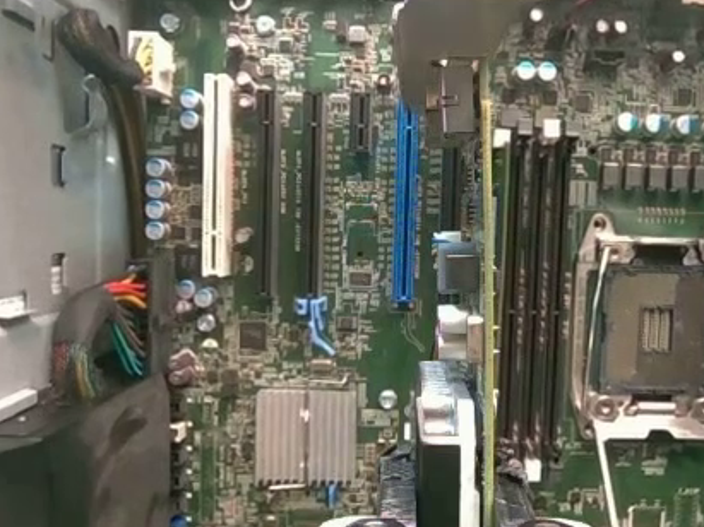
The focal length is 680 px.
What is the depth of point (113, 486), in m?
0.229
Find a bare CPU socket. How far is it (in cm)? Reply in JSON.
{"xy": [655, 325], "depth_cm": 30.6}
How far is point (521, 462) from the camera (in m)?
0.297
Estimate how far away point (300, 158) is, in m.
0.298
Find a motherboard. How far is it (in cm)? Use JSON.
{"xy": [334, 300], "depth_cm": 30.3}
